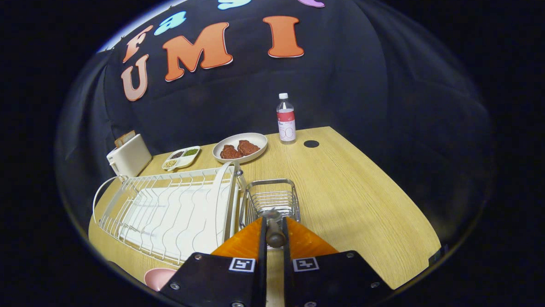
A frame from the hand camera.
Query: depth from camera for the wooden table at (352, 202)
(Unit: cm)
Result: Approx. 24.6 centimetres.
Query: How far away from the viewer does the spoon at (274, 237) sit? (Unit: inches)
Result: Approx. 3.8 inches.
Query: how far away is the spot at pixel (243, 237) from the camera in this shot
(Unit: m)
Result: Approx. 0.099 metres.
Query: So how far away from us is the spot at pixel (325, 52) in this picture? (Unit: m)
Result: Approx. 0.475 metres.
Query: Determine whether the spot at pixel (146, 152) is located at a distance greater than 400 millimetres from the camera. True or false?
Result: True.
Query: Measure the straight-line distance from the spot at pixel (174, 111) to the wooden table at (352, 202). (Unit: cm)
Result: Approx. 78.9 centimetres.
